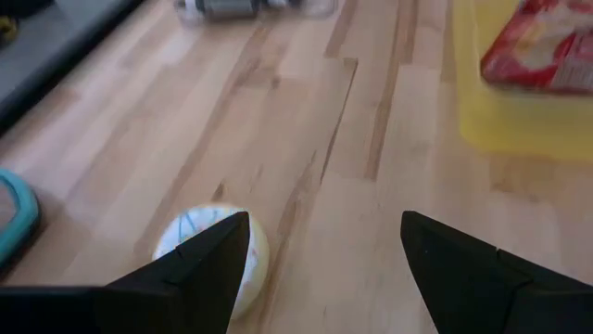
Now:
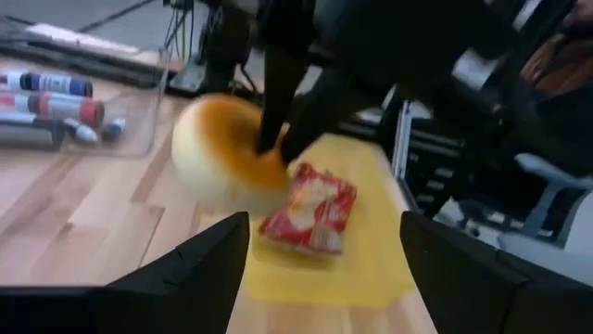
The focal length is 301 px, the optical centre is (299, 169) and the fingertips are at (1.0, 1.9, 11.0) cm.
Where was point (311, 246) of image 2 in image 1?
[554, 87]
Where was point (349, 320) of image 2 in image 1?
out of view
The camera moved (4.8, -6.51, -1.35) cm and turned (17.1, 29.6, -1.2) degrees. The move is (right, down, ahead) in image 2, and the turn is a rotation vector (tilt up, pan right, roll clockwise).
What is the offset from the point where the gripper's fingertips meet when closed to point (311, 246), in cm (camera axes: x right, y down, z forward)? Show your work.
Same point in image 1: (554, 87)
Lens distortion: small
With the camera's turn undone = (554, 87) rotated by (-17.1, -29.6, 1.2) degrees = (352, 191)
Disparity in y = 191 - 246 = -55 px
Pixels from centre = 191 - 169 = 22 px
Depth = (focal length * move down - pixels from centre * move ahead) / disparity = (301 * (-6.51) - 22 * (-1.35)) / (-55) = (-1959.51 - (-29.7)) / (-55) = -1929.81 / (-55) = 35.1 cm
Right of the camera = (x - centre x) * depth / focal length = (311 - 299) * 35.1 / 301 = 1.4 cm
Down from the camera = (y - centre y) * depth / focal length = (246 - 169) * 35.1 / 301 = 9.0 cm
From the fingertips = (right, down, depth) - fingertips = (1.4, 9.0, 35.1) - (1.0, 1.9, 11.0) = (0.4, 7.1, 24.1) cm
Would the fingertips close on that exact spot? no
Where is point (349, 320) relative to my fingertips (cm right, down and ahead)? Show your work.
Same point in image 1: out of view, so can't triangulate
Depth ≈ 31.7 cm
Right of the camera ≈ 5.4 cm
Down from the camera ≈ 16.0 cm
From the fingertips = (right, down, depth) - fingertips = (5.4, 16.0, 31.7) - (1.0, 1.9, 11.0) = (4.4, 14.1, 20.7) cm
Would the fingertips close on that exact spot? no
